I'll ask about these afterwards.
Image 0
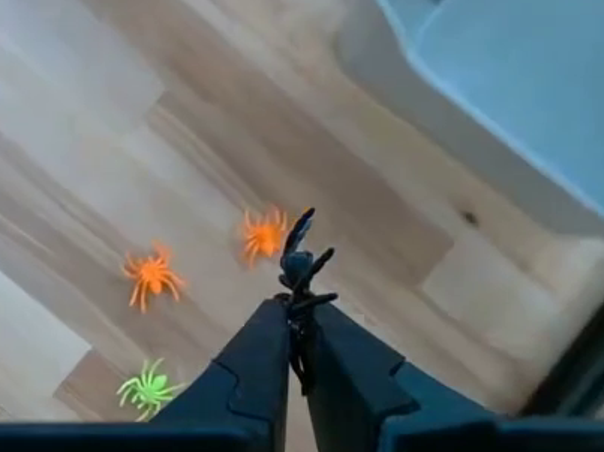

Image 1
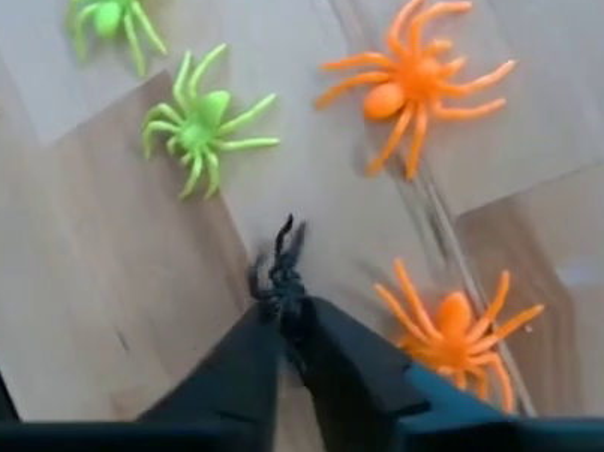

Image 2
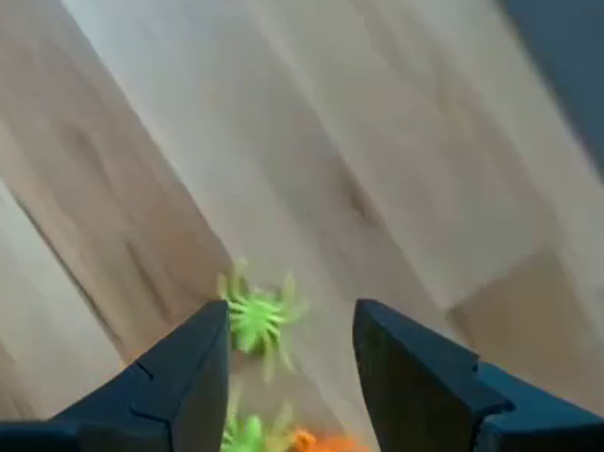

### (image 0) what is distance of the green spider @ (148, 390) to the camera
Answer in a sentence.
The green spider @ (148, 390) lies at roughly 9.5 in from the camera.

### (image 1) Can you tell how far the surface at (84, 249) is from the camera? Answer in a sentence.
The surface at (84, 249) has a depth from the camera of 4.6 in.

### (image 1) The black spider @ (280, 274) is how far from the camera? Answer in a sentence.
The distance from the camera to the black spider @ (280, 274) is 4.2 in.

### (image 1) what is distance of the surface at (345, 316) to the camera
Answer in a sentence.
The surface at (345, 316) is at a depth of 3.8 in.

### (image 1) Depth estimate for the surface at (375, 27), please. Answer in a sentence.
The distance from the camera to the surface at (375, 27) is 3.7 in.

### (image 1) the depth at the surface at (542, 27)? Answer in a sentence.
From where the picture was taken, the surface at (542, 27) is about 3.5 in away.

